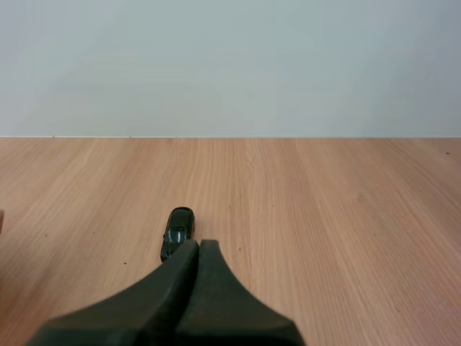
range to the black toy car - 28.0 centimeters.
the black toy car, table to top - 2.2 centimeters.
